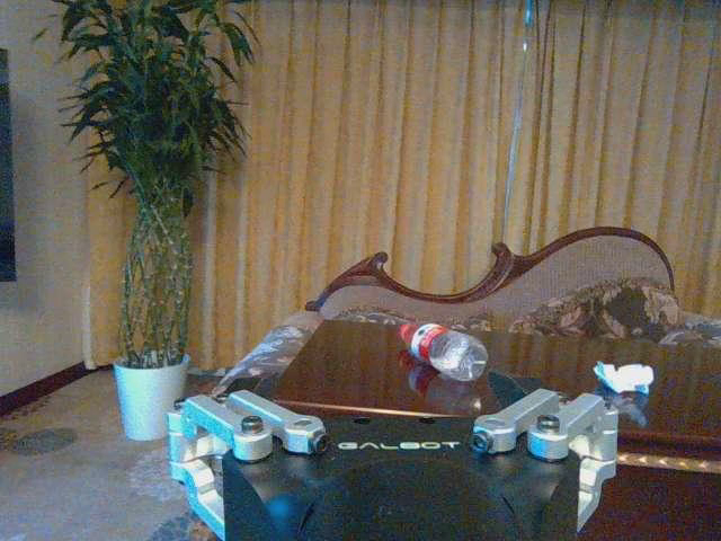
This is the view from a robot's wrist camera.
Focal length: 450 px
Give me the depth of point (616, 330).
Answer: Maybe 175.1 centimetres.
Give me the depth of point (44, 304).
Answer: Maybe 236.3 centimetres.
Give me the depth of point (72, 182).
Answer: Maybe 251.2 centimetres.
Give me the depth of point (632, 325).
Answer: Maybe 174.9 centimetres.
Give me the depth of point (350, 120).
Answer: Maybe 252.0 centimetres.
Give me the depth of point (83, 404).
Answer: Maybe 228.7 centimetres.
